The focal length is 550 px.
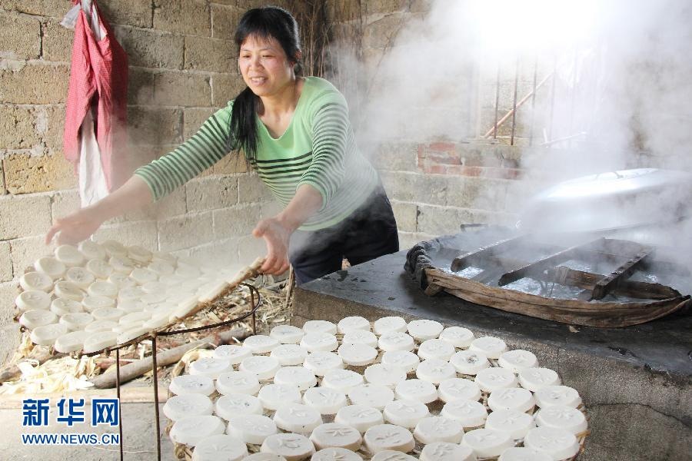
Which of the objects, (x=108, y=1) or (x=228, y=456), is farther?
(x=108, y=1)

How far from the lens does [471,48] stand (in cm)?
453

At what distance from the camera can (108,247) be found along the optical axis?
7.36 ft

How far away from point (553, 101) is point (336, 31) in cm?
212

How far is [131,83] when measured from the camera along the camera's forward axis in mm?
4113

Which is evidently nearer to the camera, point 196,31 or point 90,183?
point 90,183

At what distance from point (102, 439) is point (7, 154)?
1.90 metres

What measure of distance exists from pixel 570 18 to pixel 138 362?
378cm

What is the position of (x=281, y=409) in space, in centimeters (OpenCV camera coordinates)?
(-16, 44, 136)

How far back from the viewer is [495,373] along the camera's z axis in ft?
5.04

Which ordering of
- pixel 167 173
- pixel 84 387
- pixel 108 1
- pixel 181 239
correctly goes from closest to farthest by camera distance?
pixel 167 173, pixel 84 387, pixel 108 1, pixel 181 239

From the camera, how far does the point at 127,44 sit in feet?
13.3

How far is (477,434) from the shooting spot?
1.26m

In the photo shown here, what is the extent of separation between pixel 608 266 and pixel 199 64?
11.4ft

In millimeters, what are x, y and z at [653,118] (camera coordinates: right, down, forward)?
(1939, -706, 3496)

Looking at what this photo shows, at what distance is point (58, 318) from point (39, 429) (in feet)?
5.04

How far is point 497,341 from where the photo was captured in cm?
174

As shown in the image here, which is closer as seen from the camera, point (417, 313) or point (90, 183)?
point (417, 313)

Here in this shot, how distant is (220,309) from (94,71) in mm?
2114

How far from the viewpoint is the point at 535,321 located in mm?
2031

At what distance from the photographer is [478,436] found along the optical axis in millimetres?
1246

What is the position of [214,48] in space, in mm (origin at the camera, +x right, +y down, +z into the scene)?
(-1101, -1528, 4652)

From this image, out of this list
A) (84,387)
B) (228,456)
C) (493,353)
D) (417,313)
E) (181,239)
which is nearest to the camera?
(228,456)
